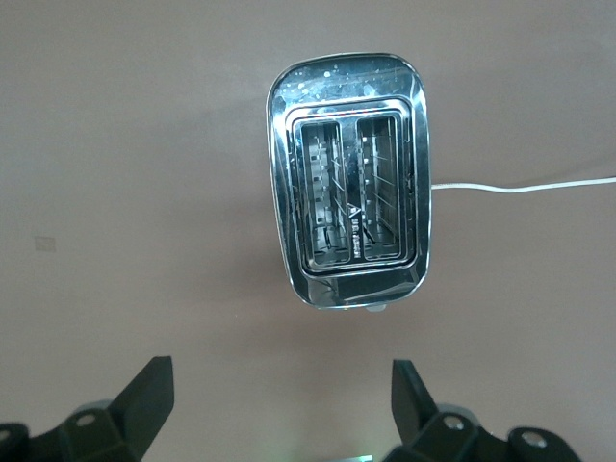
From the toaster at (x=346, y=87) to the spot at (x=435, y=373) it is 50 centimeters.
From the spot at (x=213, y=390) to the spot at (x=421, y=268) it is 43 centimeters.
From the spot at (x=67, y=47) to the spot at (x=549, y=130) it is 68 centimeters.
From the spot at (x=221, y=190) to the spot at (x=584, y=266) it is 58 centimeters.
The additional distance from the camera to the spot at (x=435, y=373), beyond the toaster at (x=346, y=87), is 29 centimeters.
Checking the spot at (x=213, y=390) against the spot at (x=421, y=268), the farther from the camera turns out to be the spot at (x=213, y=390).
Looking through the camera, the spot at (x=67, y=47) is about 49 centimeters away.
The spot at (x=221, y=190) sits 54 centimeters from the camera.
